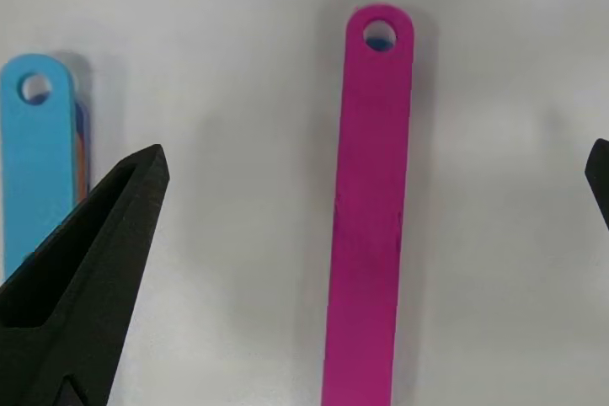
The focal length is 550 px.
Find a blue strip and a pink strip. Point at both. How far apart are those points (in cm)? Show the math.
Blue strip: at (37, 120), depth ≈ 15.2 cm
Pink strip: at (377, 73), depth ≈ 15.4 cm
Gap in the image plane ≈ 9.6 cm
Depth gap = 15.4 - 15.2 = 0.2 cm
Distance = √(gap in the image plane² + depth gap²) = √(9.6² + 0.2²) = 9.6 cm
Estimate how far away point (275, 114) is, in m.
0.165
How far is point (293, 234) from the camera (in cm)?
16.4
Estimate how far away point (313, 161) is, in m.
0.165
